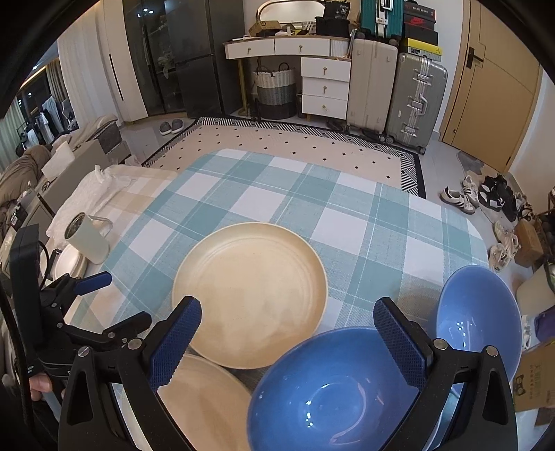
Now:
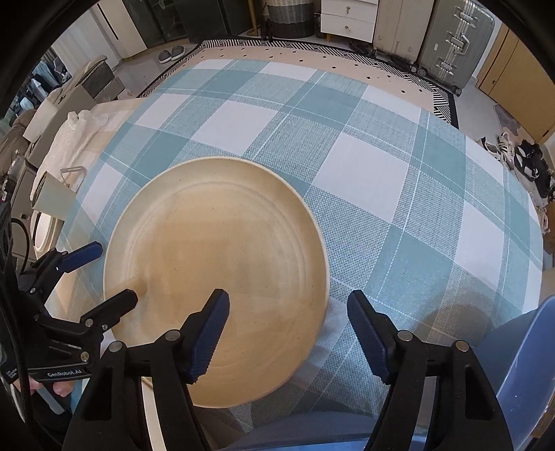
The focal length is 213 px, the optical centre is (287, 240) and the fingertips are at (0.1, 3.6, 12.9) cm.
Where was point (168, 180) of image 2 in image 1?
[221, 236]
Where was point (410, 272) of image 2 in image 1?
[374, 280]
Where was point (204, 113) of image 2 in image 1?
[235, 194]
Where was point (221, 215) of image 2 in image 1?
[261, 256]
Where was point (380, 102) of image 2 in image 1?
[349, 183]
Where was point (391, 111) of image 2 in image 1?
[356, 189]
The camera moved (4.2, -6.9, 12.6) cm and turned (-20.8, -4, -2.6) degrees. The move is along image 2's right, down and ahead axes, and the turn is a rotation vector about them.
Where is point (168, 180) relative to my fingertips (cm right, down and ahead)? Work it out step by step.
Match in image 1: (221, 236)
Lens distortion: too large to triangulate
Estimated depth: about 18.1 cm
Right of the camera: about -11.8 cm
Down from the camera: about -5.9 cm
From the fingertips = (right, down, depth) - fingertips = (-11.8, -5.9, 18.1) - (0.1, 3.6, 12.9) = (-11.9, -9.5, 5.2) cm
Between the fingers? no
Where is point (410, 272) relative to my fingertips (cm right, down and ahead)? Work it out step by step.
Match in image 1: (374, 280)
Lens distortion: significant, but it mostly cancels in the depth
With the camera's turn undone = (374, 280) rotated by (20.8, 4, 2.6) degrees = (391, 206)
Disparity in y = 206 - 272 = -66 px
Pixels from centre = 206 - 240 = -34 px
Depth = (focal length * move down - pixels from centre * move ahead) / disparity = (213 * (-6.9) - (-34) * 12.6) / (-66) = (-1469.7 - (-428.4)) / (-66) = -1041.3 / (-66) = 15.8 cm
Right of the camera: about 10.5 cm
Down from the camera: about 2.7 cm
From the fingertips = (right, down, depth) - fingertips = (10.5, 2.7, 15.8) - (0.1, 3.6, 12.9) = (10.4, -0.9, 2.9) cm
Between the fingers? no
